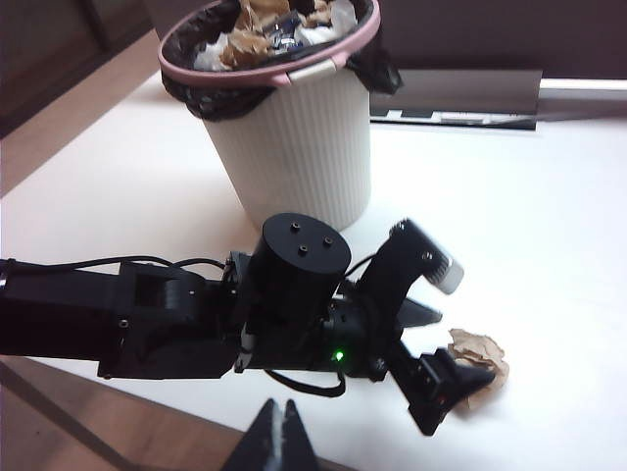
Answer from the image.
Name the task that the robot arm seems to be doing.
Picking up trash
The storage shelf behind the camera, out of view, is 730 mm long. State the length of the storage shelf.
730 mm
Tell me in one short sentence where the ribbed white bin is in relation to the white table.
The ribbed white bin is on the white table.
Order the wad located at (481, 356) and the trash can located at (303, 147) by distance to the camera: which is closest?
wad
So how far away from us is the point at (513, 402) in this picture, in centimeters? Leave out the unit.
41.7
From where this photo was taken, how far away is the point at (527, 272), in centimeters? Leave out the unit.
51.8
How far do you reckon the wad located at (481, 356) is from the point at (557, 146), in centimeters? Leave out the unit.
40.3
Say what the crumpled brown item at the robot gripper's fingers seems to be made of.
Brown paper
